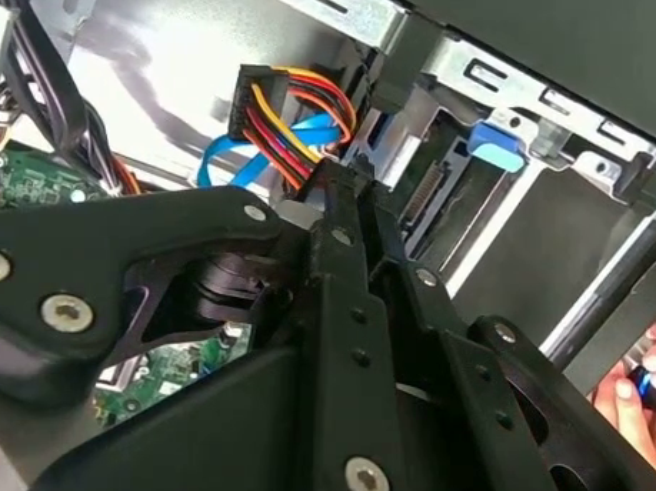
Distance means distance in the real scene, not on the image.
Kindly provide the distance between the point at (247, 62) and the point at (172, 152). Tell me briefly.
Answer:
Around 68 mm, point to point.
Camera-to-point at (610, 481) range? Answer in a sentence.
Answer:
I'd say 95 mm.
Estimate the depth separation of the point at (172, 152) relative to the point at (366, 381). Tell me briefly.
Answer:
Close to 242 mm.
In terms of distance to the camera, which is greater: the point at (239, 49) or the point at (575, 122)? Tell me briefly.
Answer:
The point at (239, 49).
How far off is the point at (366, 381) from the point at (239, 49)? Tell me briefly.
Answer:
Around 258 mm.
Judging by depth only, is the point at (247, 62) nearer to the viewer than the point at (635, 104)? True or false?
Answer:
false
